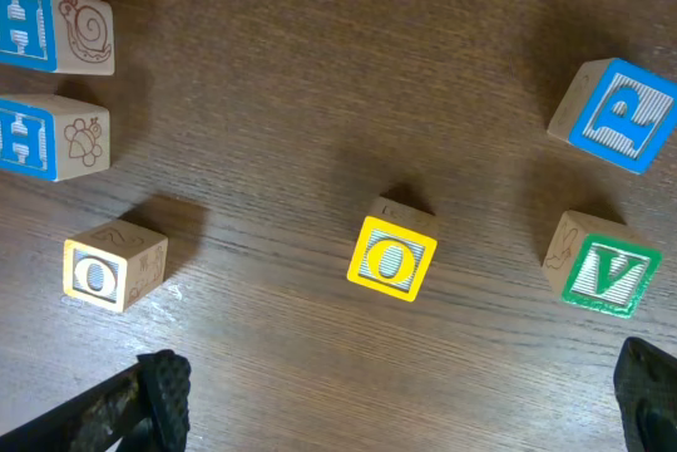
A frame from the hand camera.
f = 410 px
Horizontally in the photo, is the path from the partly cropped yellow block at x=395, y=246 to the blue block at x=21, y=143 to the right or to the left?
left
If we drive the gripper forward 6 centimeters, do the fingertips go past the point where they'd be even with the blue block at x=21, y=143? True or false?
False
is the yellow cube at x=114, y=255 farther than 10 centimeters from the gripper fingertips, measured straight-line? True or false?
True
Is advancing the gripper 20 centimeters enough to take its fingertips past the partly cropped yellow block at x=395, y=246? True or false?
True
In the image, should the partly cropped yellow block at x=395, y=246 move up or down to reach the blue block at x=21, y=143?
up
